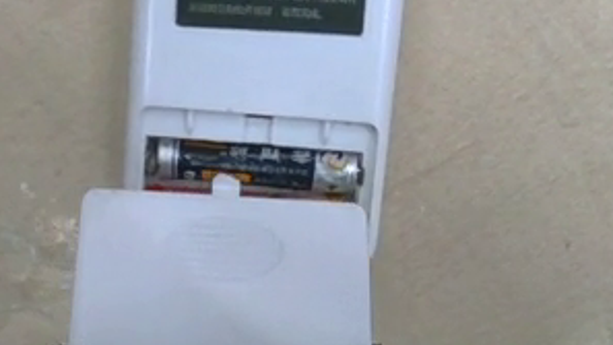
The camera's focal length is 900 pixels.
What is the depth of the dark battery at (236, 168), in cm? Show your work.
True size ~ 4.5 cm
Edge pixels: (144, 163), (361, 175)
Size in pixels = sqrt((361 - 144)**2 + (175 - 163)**2) = 217 px
Depth = focal length * true size / size in pixels = 900 * 4.5 / 217 = 18.7 cm
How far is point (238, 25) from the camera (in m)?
0.176
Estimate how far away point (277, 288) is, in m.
0.143
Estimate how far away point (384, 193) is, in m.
0.201
